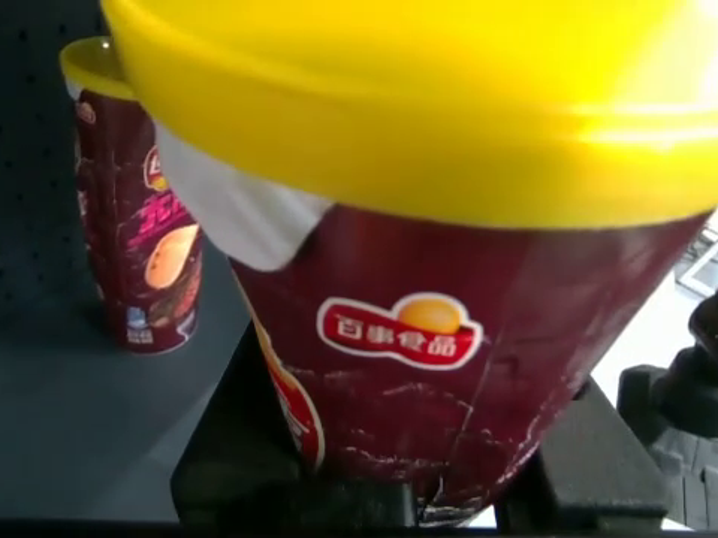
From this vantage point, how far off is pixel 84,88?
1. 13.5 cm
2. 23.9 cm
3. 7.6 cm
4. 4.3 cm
2
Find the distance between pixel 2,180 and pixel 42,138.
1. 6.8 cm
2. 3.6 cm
2
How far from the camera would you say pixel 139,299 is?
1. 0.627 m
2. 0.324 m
2
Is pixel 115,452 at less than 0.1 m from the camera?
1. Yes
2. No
2
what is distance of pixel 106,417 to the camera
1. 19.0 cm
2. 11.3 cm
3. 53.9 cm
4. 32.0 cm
4
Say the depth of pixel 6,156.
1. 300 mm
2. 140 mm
1
